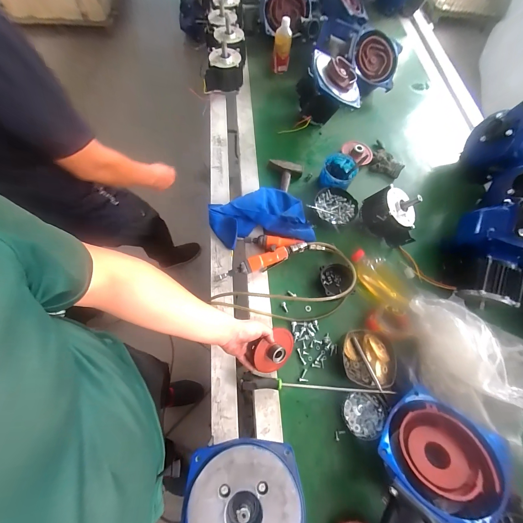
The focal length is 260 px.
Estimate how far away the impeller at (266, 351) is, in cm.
64.5
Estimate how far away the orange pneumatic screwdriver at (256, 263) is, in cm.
75.4
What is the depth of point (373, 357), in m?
0.65
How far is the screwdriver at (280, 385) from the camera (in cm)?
63.6
